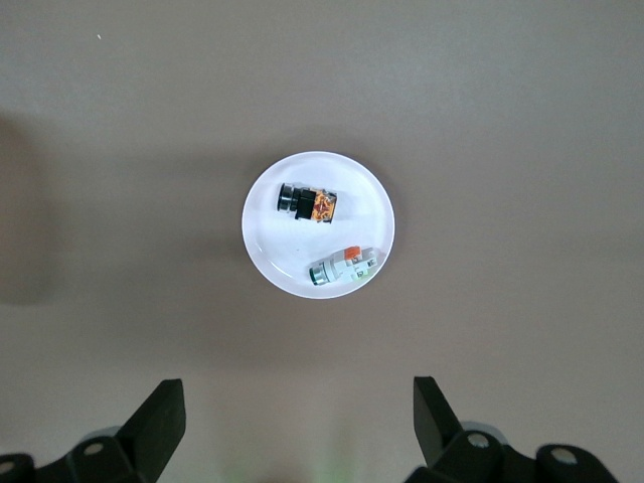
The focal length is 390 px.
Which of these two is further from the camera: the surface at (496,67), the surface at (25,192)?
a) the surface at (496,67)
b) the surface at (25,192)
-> b
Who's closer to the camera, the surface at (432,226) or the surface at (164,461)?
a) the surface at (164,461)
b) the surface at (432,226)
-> a
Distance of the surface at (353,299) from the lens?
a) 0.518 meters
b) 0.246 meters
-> a
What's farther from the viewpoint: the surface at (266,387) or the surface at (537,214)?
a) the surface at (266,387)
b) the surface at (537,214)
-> a
